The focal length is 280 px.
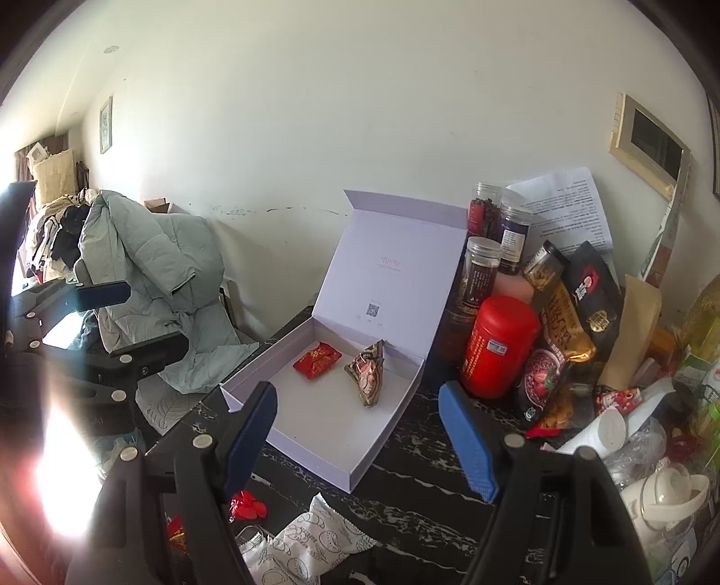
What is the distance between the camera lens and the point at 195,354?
788mm

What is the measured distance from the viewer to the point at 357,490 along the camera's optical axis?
11.61 inches

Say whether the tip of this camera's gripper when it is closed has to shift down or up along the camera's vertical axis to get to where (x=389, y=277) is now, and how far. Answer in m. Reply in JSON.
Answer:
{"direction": "up", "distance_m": 0.094}

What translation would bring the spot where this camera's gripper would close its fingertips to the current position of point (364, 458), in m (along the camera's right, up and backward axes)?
(0.007, -0.132, -0.156)

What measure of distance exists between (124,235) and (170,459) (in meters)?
0.87

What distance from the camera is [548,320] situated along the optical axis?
375 mm

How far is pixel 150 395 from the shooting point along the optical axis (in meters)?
0.65

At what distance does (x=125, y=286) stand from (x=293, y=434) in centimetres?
29.1

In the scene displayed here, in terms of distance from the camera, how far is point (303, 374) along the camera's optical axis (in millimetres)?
459

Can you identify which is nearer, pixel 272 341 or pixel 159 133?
pixel 272 341

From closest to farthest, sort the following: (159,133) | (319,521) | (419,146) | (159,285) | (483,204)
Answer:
1. (319,521)
2. (483,204)
3. (419,146)
4. (159,285)
5. (159,133)

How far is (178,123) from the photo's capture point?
0.71 m

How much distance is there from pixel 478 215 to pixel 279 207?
518 millimetres

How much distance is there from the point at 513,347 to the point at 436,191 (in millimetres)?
341

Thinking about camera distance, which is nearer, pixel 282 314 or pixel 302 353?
pixel 302 353

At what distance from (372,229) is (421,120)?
256mm

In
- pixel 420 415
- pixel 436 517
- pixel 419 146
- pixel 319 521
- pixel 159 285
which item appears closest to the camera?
pixel 319 521

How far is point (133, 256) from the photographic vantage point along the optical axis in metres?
0.61

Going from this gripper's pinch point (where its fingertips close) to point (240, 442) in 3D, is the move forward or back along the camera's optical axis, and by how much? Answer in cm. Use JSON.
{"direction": "back", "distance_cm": 5.4}

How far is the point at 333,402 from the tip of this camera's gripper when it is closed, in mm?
305

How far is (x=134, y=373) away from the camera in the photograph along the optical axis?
100mm

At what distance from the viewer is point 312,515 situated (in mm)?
235

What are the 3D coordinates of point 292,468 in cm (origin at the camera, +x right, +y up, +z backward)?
(-8.5, -20.7, -31.7)

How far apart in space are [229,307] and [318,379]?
724 millimetres

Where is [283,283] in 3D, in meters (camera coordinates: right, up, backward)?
(-0.228, 0.088, -0.833)

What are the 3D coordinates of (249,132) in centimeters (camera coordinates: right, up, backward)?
(-30.9, 51.2, -62.4)

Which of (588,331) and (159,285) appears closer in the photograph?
(588,331)
